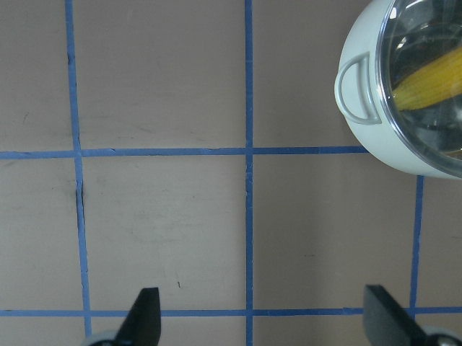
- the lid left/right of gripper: right
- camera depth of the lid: 40.6 centimeters
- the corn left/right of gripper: right
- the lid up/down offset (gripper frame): 18.6 centimeters up
